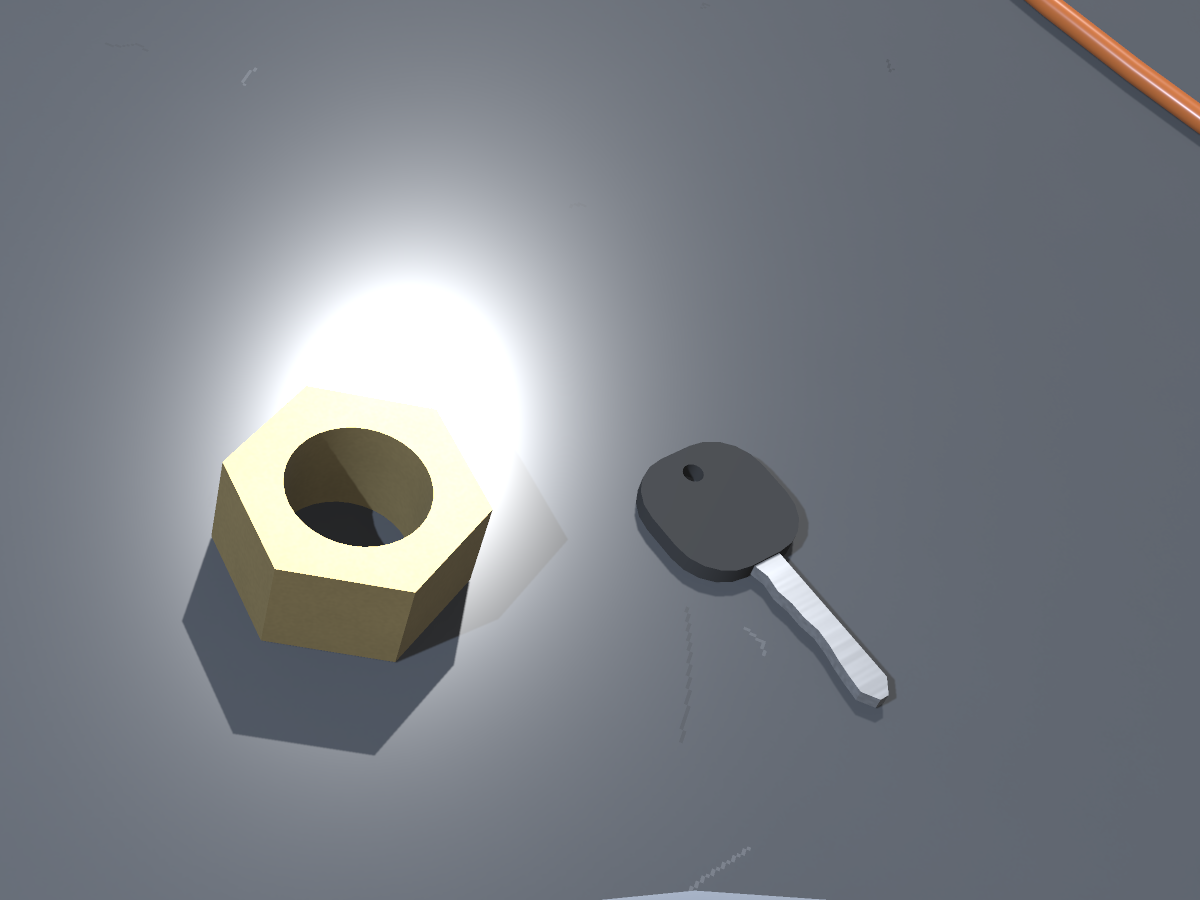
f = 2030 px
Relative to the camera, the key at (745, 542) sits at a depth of 36.4 cm.
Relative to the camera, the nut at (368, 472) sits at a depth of 34.6 cm.
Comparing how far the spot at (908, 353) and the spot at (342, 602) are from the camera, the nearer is the spot at (342, 602).
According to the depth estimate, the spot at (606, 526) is 36.3 cm from the camera.
